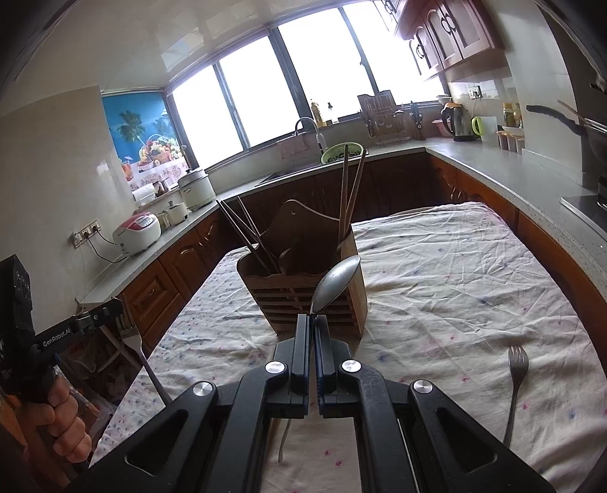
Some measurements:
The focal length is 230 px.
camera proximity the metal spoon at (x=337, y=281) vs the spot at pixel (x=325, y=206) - the metal spoon at (x=337, y=281)
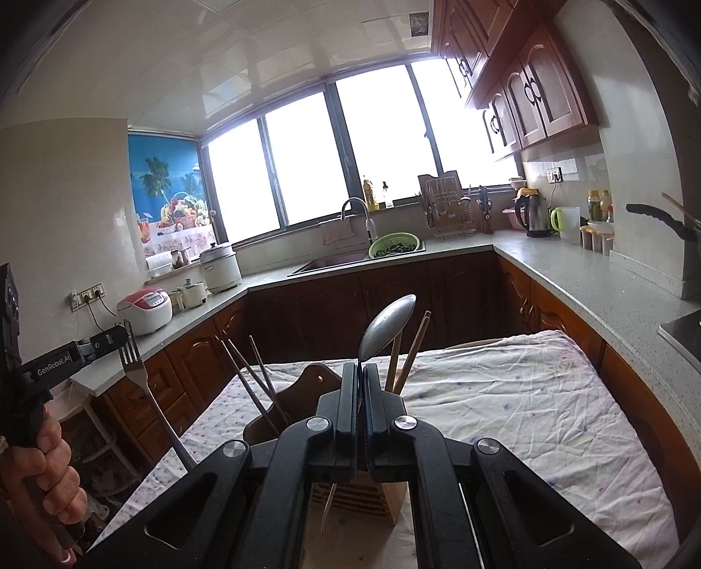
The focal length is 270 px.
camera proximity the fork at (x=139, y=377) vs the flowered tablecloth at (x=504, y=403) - the fork
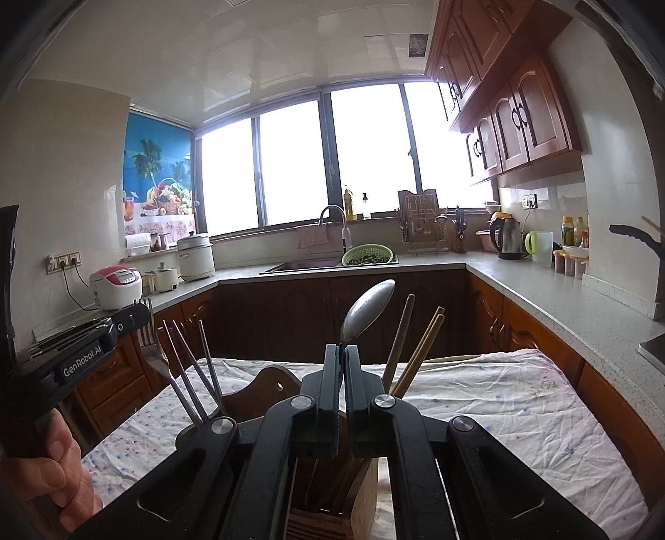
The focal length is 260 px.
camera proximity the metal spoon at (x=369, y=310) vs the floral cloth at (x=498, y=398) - the metal spoon
